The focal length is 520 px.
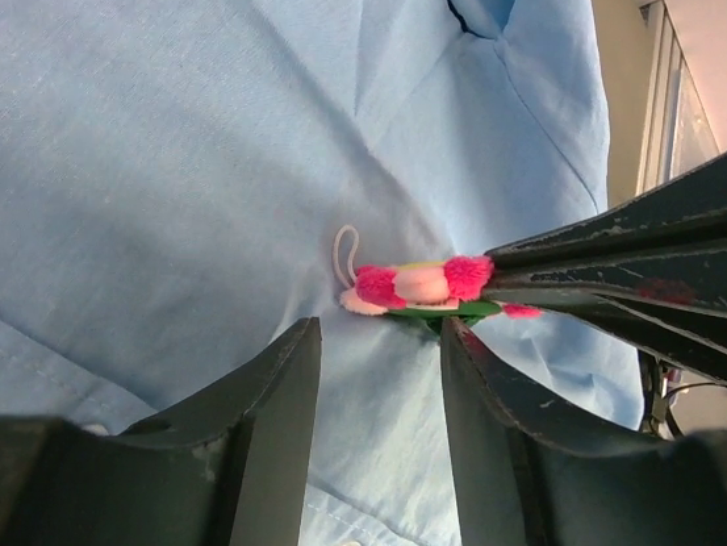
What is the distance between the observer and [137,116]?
130 millimetres

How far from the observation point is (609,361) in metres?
0.256

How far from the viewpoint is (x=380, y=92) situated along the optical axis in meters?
0.193

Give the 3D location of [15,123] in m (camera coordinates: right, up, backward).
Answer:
(-0.076, 0.033, -0.111)

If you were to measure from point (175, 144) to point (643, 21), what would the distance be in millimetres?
470

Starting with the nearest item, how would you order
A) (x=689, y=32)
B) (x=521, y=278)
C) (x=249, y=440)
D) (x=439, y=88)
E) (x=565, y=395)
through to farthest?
(x=249, y=440) < (x=521, y=278) < (x=439, y=88) < (x=565, y=395) < (x=689, y=32)

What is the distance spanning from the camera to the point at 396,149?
19.9cm

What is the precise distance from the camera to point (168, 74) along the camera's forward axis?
13.6 cm

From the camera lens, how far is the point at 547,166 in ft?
0.715

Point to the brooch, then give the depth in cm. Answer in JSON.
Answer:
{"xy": [420, 286], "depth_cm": 15.2}

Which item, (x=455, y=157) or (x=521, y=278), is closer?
(x=521, y=278)

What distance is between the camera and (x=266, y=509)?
0.084m

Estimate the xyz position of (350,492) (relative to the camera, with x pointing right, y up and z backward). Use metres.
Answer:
(-0.004, -0.076, -0.178)

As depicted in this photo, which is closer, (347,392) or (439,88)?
(347,392)

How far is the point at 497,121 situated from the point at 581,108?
36mm

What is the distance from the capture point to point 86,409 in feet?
0.392

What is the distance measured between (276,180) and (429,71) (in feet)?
0.319

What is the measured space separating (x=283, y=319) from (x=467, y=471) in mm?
78
